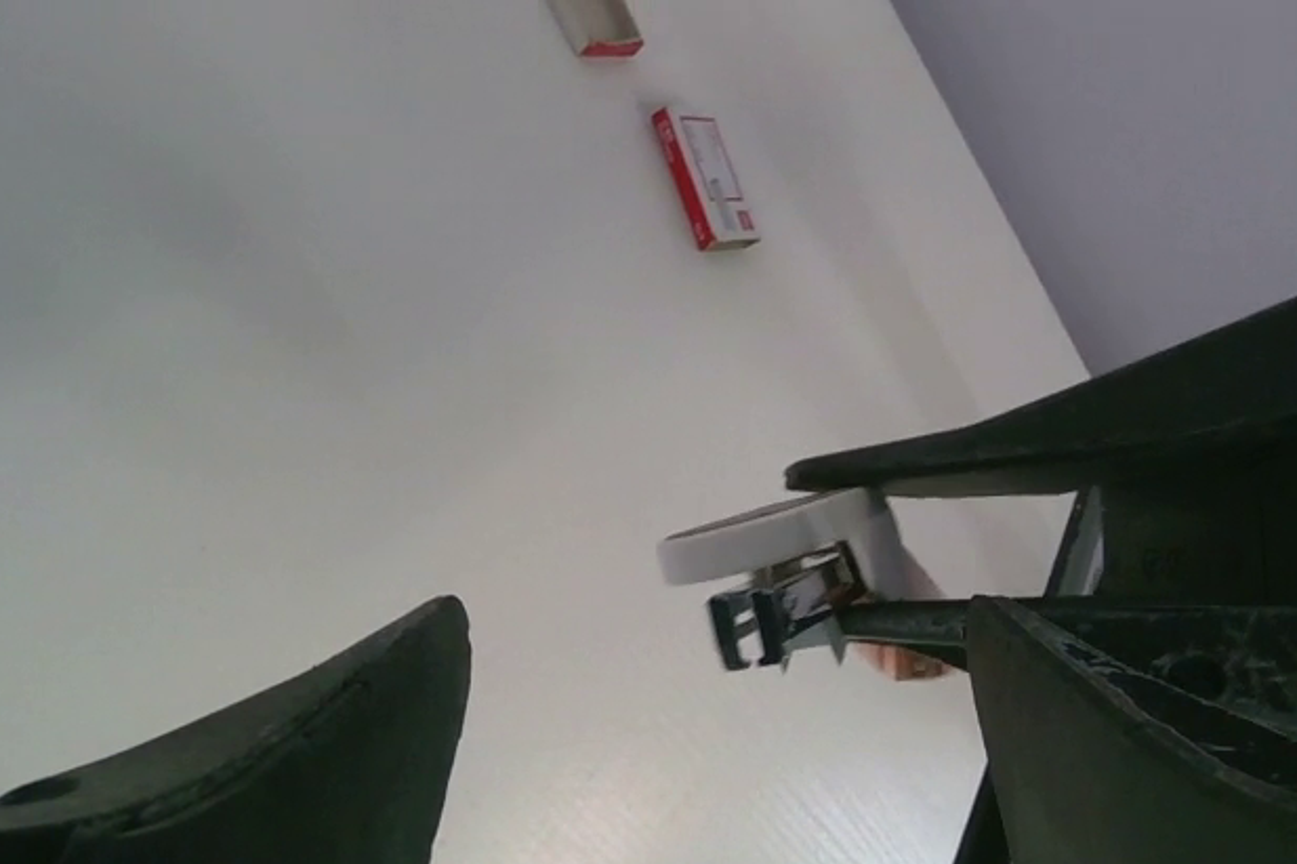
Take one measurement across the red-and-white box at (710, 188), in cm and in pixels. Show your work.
Real size ≈ 6.9 cm
Edges: (681, 110), (732, 248)
Apparent size = √((732 − 681)² + (248 − 110)²) = 147 px
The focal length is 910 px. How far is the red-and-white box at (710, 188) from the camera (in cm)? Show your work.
Distance from the camera = focal length × real size ÷ apparent size = 910 × 6.9 ÷ 147 = 42.7 cm
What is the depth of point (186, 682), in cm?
24.0
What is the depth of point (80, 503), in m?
0.233
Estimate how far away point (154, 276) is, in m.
0.258
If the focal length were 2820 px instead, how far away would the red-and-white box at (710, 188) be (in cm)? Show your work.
Distance from the camera = focal length × real size ÷ apparent size = 2820 × 6.9 ÷ 147 = 132.4 cm
